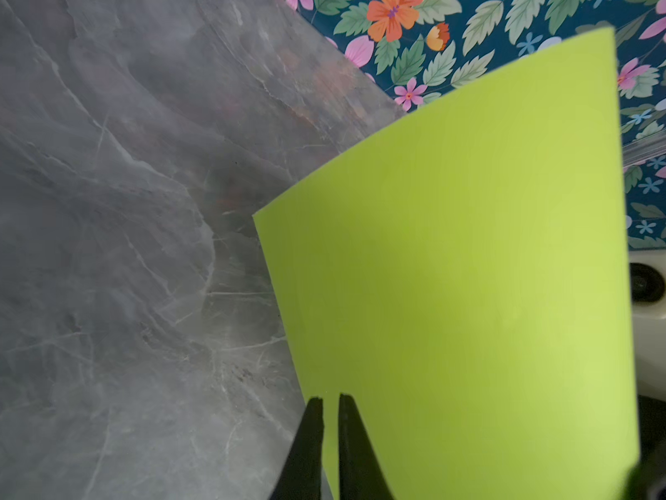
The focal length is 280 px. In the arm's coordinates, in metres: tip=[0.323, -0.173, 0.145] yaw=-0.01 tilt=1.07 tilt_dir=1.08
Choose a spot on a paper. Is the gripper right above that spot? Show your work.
Paper: at (447, 263)
Spot straight below the gripper: (204, 398)
Offset right in the picture: about 0.021 m
Offset up in the picture: about 0.044 m
Picture right, in the arm's axes = (cos(yaw), sin(yaw)) = (cos(-0.01), sin(-0.01)) = (1.000, -0.010)
Picture up, in the arm's axes = (-sin(yaw), cos(yaw)) = (0.010, 1.000)
Move = offset right * picture right + offset up * picture up = 0.021 * (1.000, -0.010) + 0.044 * (0.010, 1.000) = (0.021, 0.044) m
Goal = tip + move = (0.323, -0.173) + (0.021, 0.044) = (0.344, -0.129) m
Length of the move = sqrt(0.021^2 + 0.044^2) = 0.049 m
Lined up (within 0.02 m)? 0.049 >= 0.02, so no
